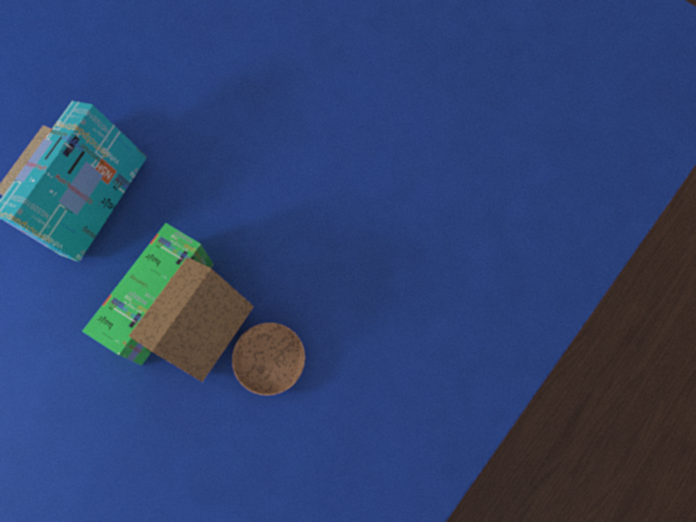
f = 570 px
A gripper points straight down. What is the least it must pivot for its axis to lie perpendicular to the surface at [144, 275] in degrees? 0°
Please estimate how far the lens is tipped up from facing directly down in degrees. 19°
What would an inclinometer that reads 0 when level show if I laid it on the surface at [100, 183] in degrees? 67°
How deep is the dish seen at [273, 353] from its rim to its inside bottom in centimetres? 1.1 cm
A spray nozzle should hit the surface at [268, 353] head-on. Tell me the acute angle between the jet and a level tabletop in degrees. 90°
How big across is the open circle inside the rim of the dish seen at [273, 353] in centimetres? 6.6 cm
